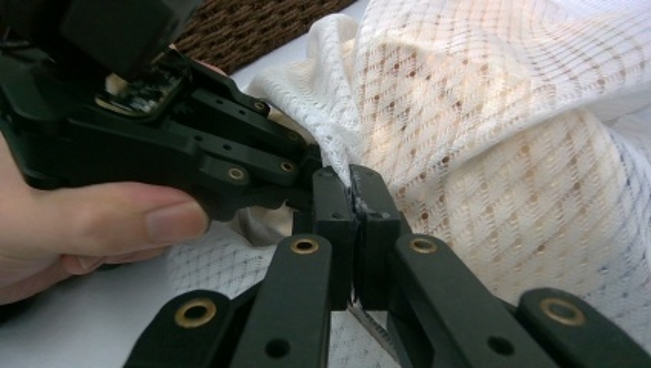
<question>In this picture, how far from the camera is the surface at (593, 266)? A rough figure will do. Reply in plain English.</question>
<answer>The surface at (593, 266) lies at roughly 0.12 m from the camera.</answer>
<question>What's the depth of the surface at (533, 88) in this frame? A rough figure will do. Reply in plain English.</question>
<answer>The camera is separated from the surface at (533, 88) by 0.12 m.</answer>
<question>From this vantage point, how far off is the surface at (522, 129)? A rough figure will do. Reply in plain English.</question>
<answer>The surface at (522, 129) appears at a camera distance of 0.11 m.</answer>
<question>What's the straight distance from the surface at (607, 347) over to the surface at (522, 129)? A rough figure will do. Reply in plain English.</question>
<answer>The 3D distance between the surface at (607, 347) and the surface at (522, 129) comes to 0.08 m.</answer>
